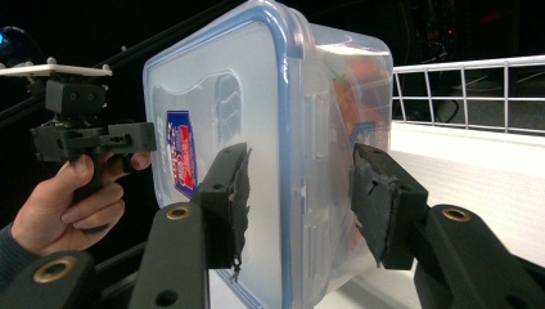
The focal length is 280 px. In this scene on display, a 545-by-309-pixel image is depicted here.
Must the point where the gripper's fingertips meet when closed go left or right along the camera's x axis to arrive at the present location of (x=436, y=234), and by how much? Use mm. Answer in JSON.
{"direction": "right", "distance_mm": 28}

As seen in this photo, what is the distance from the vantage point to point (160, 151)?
0.788ft

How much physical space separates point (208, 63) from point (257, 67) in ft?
0.20

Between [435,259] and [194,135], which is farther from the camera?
[194,135]

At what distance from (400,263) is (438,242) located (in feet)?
0.07

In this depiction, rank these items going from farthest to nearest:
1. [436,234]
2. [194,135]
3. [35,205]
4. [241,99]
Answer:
[35,205], [194,135], [241,99], [436,234]

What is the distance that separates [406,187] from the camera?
7.3 centimetres

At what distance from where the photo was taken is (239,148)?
101mm

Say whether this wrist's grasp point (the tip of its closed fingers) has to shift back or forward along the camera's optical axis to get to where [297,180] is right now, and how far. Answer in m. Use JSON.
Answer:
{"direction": "back", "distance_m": 0.025}

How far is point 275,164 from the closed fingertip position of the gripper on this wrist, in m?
0.02

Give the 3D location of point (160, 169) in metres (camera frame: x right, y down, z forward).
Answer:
(-0.099, 0.013, 0.247)

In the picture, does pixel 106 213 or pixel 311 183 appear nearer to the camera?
pixel 311 183

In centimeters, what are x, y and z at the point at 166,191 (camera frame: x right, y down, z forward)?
(-9.2, 3.2, 24.4)

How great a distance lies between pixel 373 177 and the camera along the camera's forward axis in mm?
85

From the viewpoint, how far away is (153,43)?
1081 millimetres

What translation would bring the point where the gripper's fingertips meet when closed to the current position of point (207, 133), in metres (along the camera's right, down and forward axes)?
(-0.047, -0.019, 0.052)

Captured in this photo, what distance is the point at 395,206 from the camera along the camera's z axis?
7.2cm

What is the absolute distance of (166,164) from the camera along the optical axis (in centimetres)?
23.3

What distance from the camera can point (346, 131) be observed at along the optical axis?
10.4cm

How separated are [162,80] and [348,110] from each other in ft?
0.53

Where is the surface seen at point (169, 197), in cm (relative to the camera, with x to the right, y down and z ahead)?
(-8.9, 3.8, 24.1)

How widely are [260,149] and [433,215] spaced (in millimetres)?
56

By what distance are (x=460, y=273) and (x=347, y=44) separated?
0.09 metres

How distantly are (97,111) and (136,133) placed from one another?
0.10 m

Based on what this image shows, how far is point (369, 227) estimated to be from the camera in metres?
0.09

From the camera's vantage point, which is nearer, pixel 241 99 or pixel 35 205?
pixel 241 99

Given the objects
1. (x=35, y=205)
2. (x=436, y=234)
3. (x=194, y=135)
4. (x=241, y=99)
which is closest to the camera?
(x=436, y=234)
